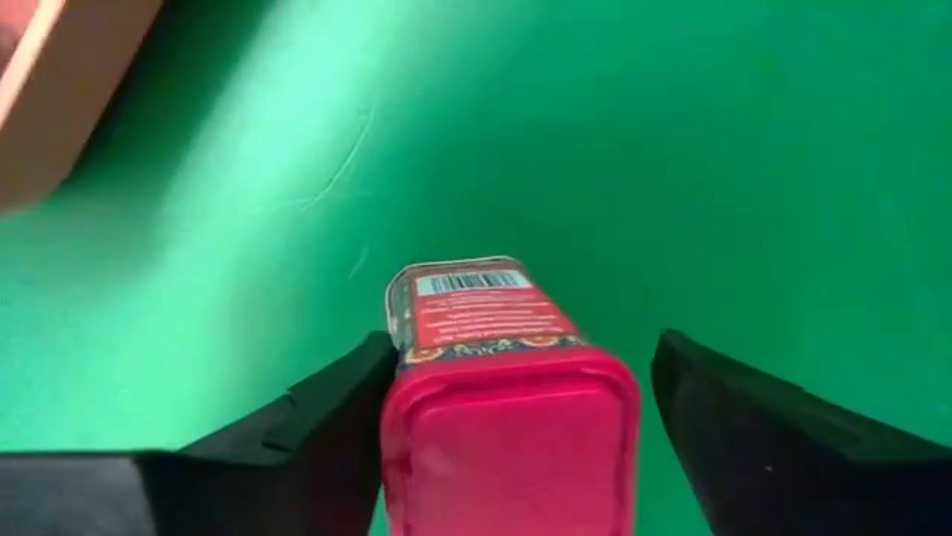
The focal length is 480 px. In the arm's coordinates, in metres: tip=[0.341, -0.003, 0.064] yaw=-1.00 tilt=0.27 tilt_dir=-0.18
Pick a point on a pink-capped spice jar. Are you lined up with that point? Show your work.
Pink-capped spice jar: pixel (510, 422)
Spot straight below the gripper: (524, 357)
Error right in the image ≈ -0.010 m
Error up in the image ≈ -0.002 m
Image right, in the arm's axes = (cos(yaw), sin(yaw)) = (cos(-1.00), sin(-1.00)) = (0.540, -0.841)
Image up, in the arm's axes = (-sin(yaw), cos(yaw)) = (0.841, 0.540)
Move = error right × image right + error up × image up = -0.010 × (0.540, -0.841) + (-0.002) × (0.841, 0.540) = (-0.007, 0.007) m
Goal = tip + move = (0.341, -0.003) + (-0.007, 0.007) = (0.334, 0.004) m
Length of the move = √((-0.007)² + 0.007²) = 0.010 m
Lined up (within 0.02 m)? 0.010 < 0.02, so yes
